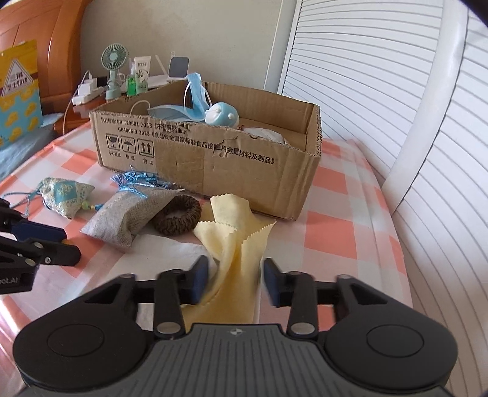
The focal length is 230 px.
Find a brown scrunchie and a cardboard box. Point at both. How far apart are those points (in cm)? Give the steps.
Brown scrunchie: pixel (170, 225), depth: about 18.6 cm
Cardboard box: pixel (210, 160), depth: about 19.8 cm
Gap in the image plane: about 6.6 cm
Depth gap = 19.8 - 18.6 = 1.2 cm
Distance = sqrt(gap in the image plane^2 + depth gap^2) = sqrt(6.6^2 + 1.2^2) = 6.7 cm
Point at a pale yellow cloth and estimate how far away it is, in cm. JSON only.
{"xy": [232, 234], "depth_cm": 15.8}
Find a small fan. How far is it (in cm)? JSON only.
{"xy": [114, 57], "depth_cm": 56.9}
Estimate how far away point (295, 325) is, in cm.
6.2
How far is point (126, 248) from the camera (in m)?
0.162
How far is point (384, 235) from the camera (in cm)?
22.3
